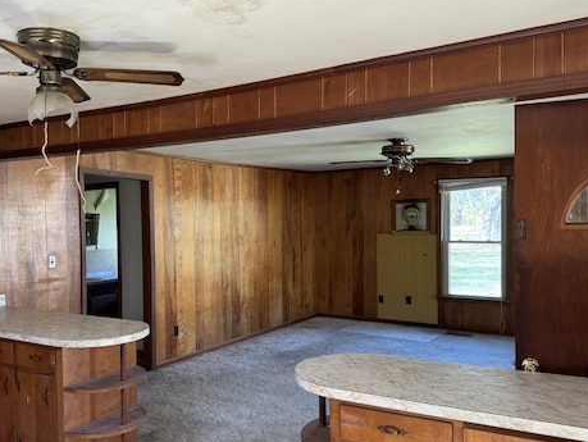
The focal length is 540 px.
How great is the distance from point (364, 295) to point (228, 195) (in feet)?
8.91

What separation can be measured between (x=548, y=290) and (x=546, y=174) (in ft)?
1.68

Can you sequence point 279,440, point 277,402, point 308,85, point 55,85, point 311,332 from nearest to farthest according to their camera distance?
point 55,85 < point 308,85 < point 279,440 < point 277,402 < point 311,332

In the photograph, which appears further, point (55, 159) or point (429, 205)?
point (429, 205)

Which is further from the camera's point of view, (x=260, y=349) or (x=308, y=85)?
(x=260, y=349)

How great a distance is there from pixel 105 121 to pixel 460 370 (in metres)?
2.50

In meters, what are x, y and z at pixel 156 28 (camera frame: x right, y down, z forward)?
(-0.51, -0.72, 2.02)

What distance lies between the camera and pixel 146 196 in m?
5.46

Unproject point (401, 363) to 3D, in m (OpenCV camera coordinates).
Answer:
(0.49, 0.65, 2.48)

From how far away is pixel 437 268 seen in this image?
7441 mm

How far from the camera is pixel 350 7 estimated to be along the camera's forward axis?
1877 mm

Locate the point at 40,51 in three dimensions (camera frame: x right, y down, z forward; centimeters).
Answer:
(-94, -63, 197)

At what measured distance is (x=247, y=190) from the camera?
6.96 metres

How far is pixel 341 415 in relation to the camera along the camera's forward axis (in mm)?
2141

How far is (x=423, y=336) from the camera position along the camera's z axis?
276 inches

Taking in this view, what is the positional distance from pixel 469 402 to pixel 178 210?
437 centimetres

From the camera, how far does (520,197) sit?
2521 mm

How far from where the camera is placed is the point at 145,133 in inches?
126

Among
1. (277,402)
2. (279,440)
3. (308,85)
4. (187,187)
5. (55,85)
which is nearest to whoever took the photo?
(55,85)

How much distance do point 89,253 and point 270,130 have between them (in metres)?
5.85

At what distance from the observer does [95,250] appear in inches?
310

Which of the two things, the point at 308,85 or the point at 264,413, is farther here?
the point at 264,413

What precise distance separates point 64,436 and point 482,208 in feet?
19.3
